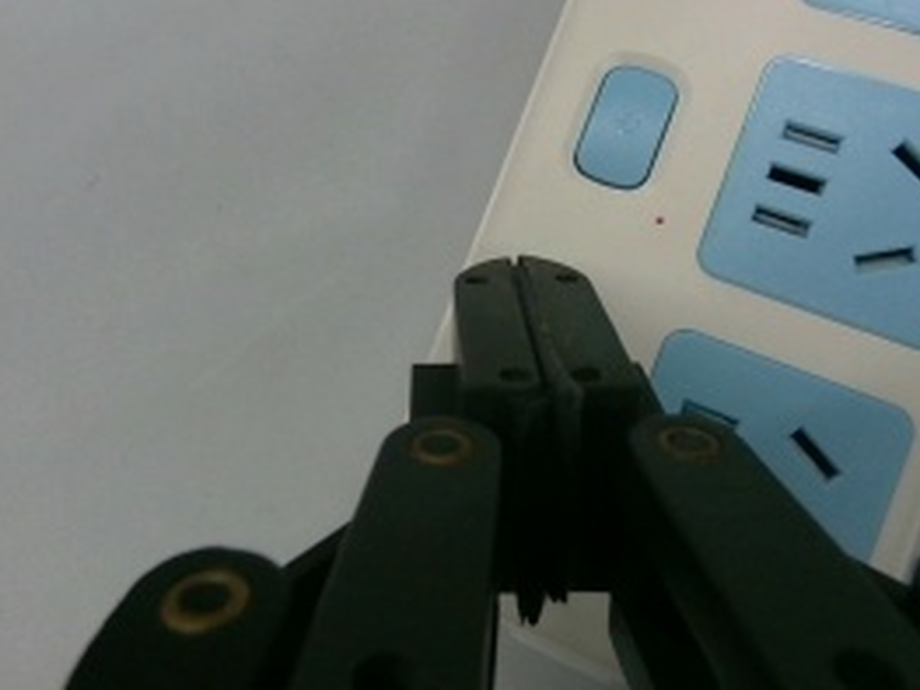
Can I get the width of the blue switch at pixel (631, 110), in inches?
0.4 inches.
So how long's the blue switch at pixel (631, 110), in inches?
0.7 inches.
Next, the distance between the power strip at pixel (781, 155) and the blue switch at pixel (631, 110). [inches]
0.9 inches.
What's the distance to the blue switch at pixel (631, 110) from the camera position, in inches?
4.4 inches.
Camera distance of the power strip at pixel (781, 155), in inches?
4.2 inches.
